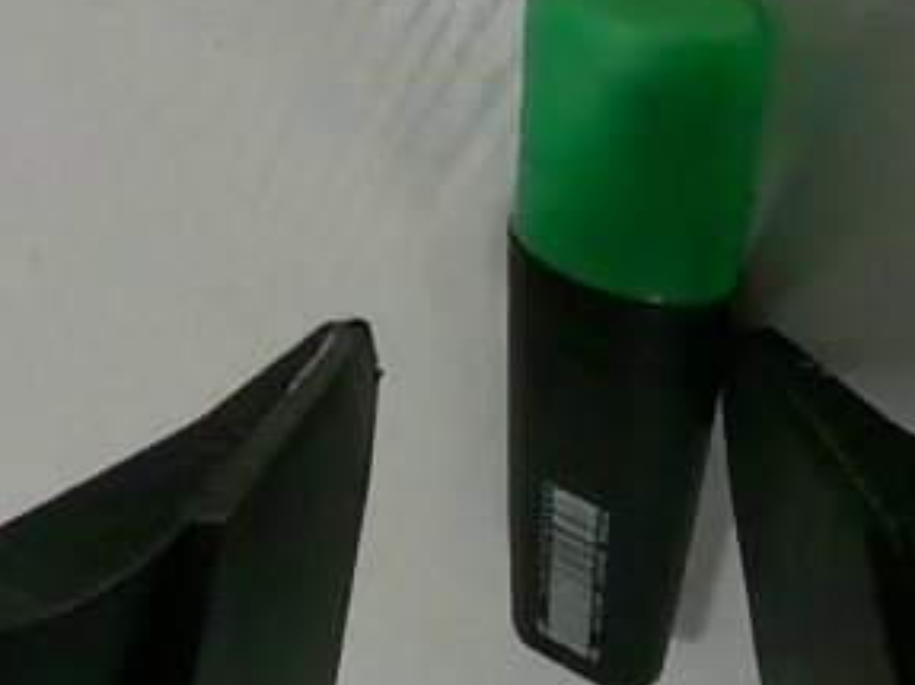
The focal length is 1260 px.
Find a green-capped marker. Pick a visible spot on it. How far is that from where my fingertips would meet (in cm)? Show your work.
Where the fingertips would meet: at (547, 355), depth ≈ 14.9 cm
Green-capped marker: at (645, 55), depth ≈ 11.7 cm
Ahead = object depth − fingertip depth = 11.7 − 14.9 = -3.2 cm
Right of the fingertips ≈ 0.9 cm
Down from the fingertips ≈ -3.2 cm
Distance = √(ahead² + right² + down²) = √((-3.2)² + 0.9² + (-3.2)²) = 4.6 cm
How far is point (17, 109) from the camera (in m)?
0.198
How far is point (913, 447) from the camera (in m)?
0.102
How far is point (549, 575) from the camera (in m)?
0.163
